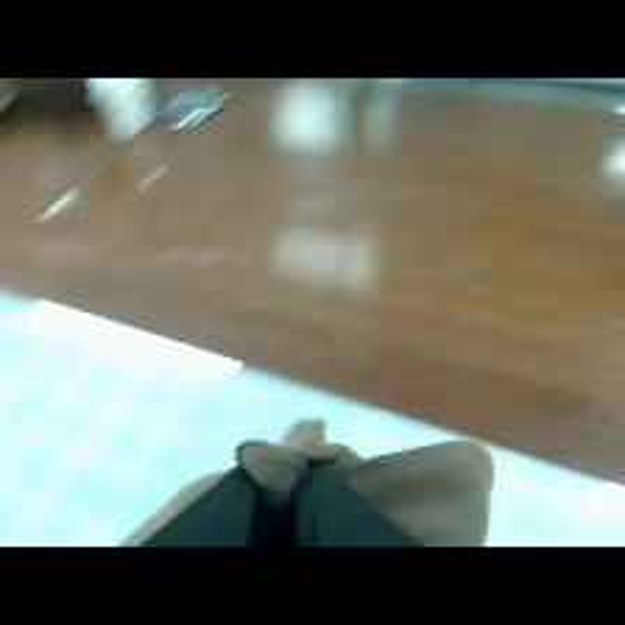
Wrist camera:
Could you estimate how far pixel <73, 450> is from the camera? About 78.4cm.
What depth would a depth sensor at the camera report for pixel <118, 525>? About 71.6cm.
Pixel <71, 523> is how far from the camera? About 72.3cm.
